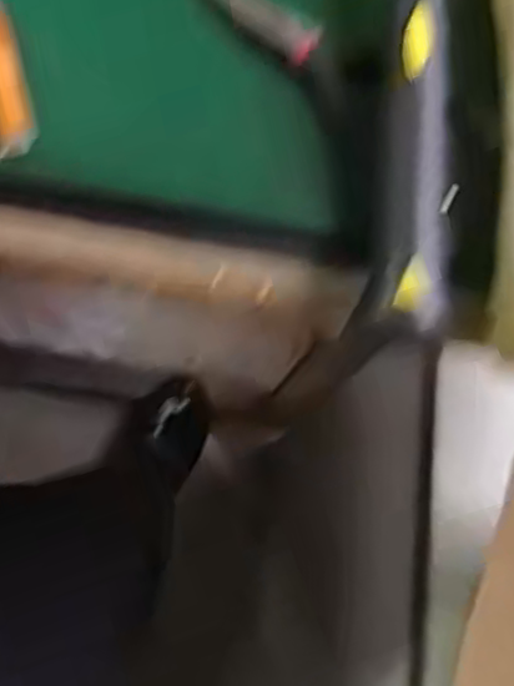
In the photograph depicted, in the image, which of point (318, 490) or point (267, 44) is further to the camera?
point (318, 490)

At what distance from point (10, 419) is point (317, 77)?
2.670 ft

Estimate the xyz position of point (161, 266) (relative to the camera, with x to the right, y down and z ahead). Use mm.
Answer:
(-34, -28, 302)

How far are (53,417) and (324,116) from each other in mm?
791

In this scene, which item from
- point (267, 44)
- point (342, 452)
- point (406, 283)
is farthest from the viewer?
point (342, 452)

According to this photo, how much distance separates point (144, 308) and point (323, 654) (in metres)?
0.458

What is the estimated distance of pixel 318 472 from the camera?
3.166ft

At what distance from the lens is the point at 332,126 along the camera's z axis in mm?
316

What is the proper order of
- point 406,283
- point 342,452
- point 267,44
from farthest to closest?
point 342,452 > point 267,44 > point 406,283

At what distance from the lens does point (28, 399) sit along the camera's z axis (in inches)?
40.95

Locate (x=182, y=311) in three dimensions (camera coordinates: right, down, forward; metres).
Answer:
(-0.098, -0.043, 1.113)

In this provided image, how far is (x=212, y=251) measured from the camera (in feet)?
0.995

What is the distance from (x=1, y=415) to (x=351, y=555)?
0.438m

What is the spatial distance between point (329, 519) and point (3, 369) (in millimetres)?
426

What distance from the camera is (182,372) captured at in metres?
1.041

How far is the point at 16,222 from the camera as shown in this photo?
0.295m

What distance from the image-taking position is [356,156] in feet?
1.014

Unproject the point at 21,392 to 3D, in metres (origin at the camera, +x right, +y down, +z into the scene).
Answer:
(-0.290, 0.059, 1.039)

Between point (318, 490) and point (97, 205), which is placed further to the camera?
point (318, 490)

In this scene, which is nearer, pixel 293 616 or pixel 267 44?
pixel 267 44

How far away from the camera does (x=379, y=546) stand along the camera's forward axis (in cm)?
91.4

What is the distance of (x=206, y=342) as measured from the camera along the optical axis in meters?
1.110
